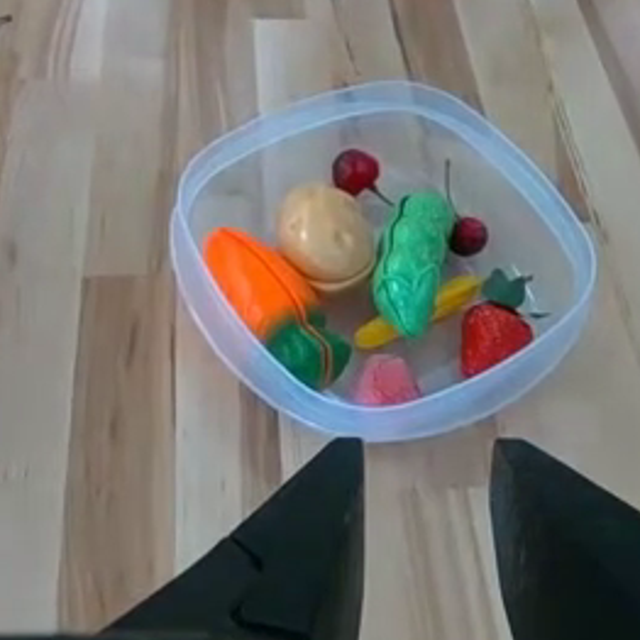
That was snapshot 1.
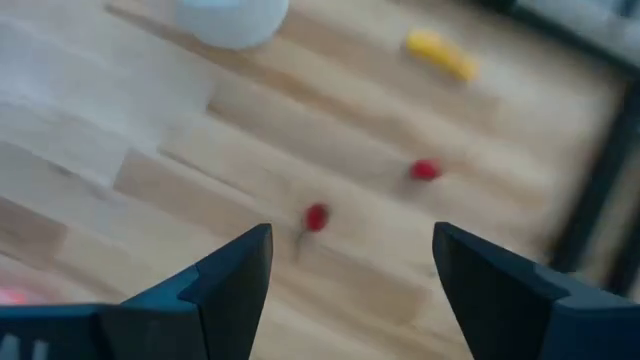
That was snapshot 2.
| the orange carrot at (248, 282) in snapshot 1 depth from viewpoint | 33.5cm. |
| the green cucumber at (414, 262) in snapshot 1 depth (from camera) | 35.0cm. |
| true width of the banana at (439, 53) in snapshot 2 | 2.3cm. |
